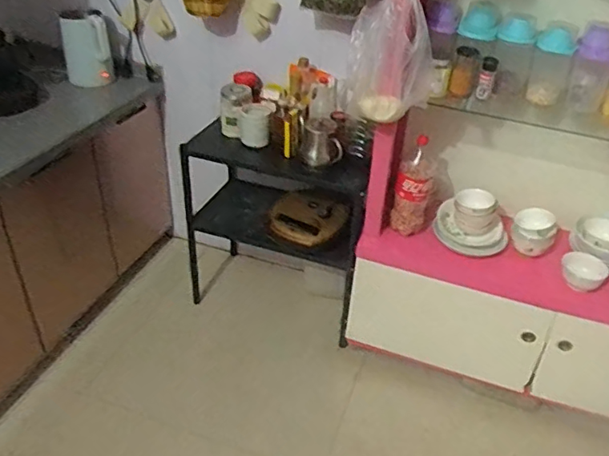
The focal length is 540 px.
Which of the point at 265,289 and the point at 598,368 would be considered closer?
the point at 598,368

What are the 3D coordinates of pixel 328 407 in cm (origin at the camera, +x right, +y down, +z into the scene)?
(8.4, 59.7, 185.2)

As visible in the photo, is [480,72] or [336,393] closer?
[480,72]

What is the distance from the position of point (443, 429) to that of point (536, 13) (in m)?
1.25

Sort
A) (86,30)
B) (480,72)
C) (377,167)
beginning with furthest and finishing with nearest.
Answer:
(86,30) > (377,167) > (480,72)

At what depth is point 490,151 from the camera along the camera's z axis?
1614 millimetres

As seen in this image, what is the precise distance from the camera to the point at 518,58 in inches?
51.67

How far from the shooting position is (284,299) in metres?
2.02

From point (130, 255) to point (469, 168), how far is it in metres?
1.24

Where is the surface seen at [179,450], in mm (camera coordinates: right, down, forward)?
(-321, 579, 1490)

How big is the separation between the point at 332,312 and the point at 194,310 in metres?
0.50

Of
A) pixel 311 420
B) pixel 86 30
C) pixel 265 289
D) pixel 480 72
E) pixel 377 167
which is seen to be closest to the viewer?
pixel 480 72

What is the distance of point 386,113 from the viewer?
1.29m

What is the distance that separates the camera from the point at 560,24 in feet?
4.09

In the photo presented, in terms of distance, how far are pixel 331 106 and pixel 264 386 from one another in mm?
976

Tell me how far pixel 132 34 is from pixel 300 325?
116.2cm

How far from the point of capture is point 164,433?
1506 mm

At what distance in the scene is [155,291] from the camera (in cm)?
203.9

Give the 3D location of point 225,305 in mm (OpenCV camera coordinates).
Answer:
(-286, 283, 2041)

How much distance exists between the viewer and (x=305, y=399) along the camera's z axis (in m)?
1.88

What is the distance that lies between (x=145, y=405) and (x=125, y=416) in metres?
0.06

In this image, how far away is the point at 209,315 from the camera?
6.689 ft

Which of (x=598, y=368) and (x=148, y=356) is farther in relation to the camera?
(x=148, y=356)
